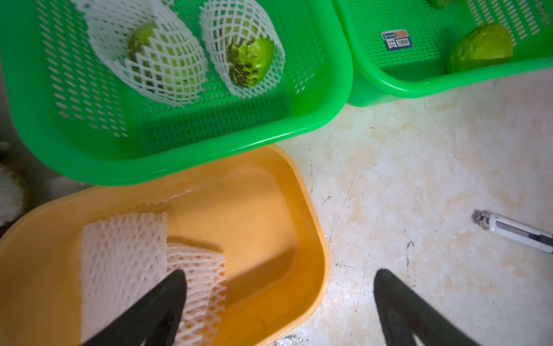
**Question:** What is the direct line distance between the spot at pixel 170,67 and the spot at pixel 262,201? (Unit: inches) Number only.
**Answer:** 6.4

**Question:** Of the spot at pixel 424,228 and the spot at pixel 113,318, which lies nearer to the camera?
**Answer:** spot at pixel 113,318

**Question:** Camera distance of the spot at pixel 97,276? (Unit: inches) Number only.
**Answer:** 7.2

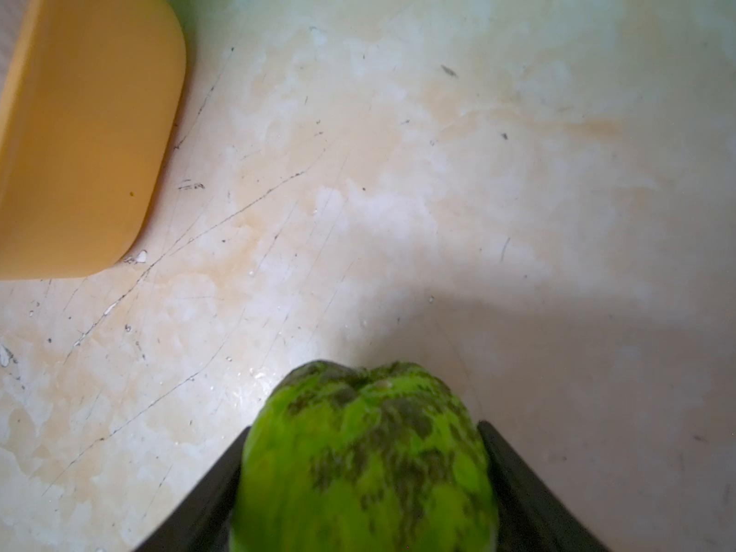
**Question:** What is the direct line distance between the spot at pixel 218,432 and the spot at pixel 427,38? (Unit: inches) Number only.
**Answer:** 7.3

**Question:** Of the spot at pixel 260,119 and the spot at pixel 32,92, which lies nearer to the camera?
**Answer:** spot at pixel 32,92

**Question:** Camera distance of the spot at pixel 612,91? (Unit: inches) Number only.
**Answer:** 4.3

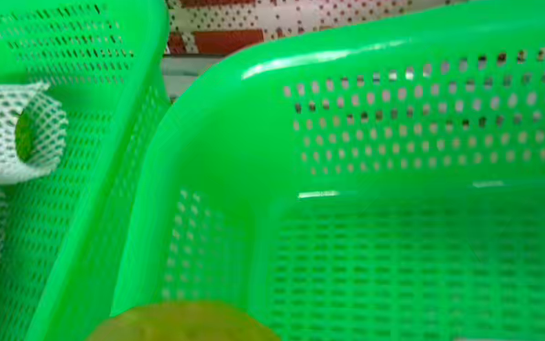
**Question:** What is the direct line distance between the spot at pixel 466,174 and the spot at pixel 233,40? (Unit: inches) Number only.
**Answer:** 8.8

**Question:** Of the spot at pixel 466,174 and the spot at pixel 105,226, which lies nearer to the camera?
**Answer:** spot at pixel 105,226

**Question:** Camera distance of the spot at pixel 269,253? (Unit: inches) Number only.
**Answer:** 11.4

